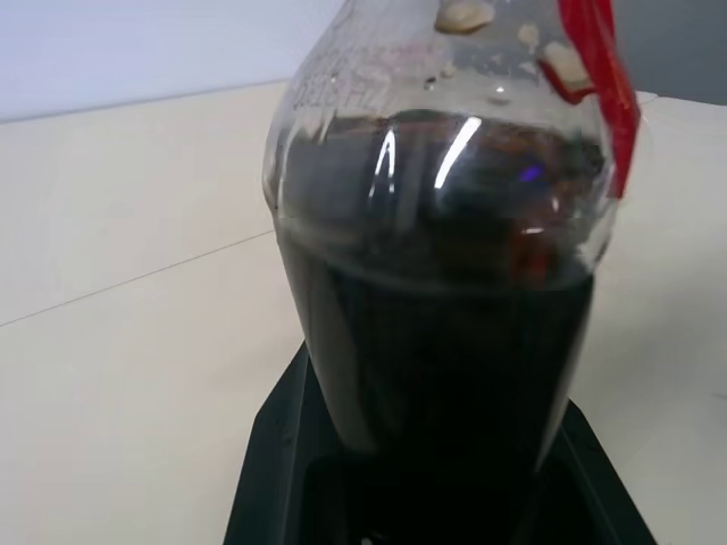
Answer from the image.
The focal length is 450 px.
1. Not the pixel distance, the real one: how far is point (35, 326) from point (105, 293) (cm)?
3.3 cm or so.
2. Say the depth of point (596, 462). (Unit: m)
About 0.065 m from the camera.
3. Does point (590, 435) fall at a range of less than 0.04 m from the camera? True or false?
False.
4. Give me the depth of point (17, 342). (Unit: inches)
Close to 7.9 in.
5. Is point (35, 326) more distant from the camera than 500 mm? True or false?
False.
